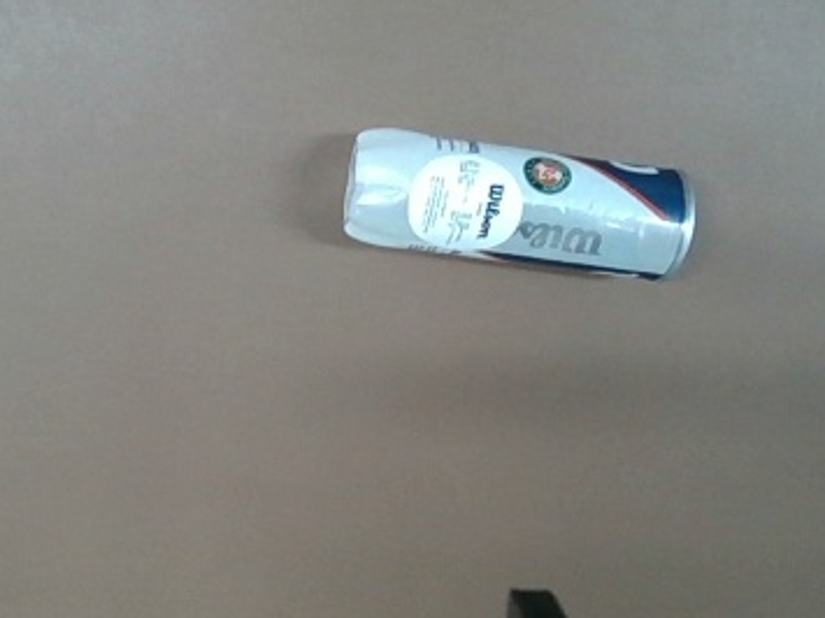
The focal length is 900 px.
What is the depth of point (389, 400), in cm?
65.3
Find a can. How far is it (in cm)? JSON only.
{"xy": [440, 196], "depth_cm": 55.0}
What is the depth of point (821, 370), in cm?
64.9
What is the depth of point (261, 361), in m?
0.65
